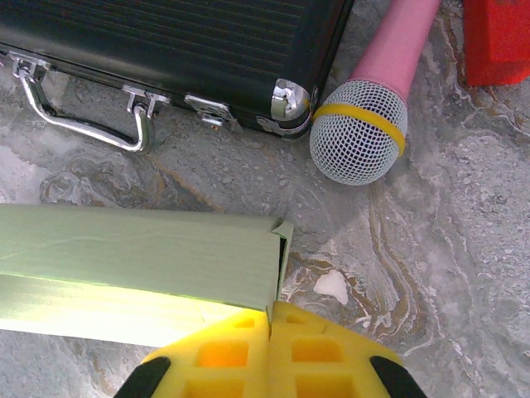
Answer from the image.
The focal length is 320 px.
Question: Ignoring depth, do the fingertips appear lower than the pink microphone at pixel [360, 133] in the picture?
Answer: Yes.

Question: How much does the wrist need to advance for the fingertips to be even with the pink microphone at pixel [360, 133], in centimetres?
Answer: Approx. 9 centimetres.

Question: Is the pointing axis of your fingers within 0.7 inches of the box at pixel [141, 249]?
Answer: No

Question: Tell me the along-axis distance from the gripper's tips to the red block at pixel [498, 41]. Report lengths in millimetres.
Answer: 119 millimetres from the fingertips.

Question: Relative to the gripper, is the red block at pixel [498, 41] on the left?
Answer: No

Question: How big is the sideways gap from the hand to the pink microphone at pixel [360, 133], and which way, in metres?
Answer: 0.05 metres to the right to line up with the pink microphone at pixel [360, 133].

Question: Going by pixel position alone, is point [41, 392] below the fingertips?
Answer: Yes.

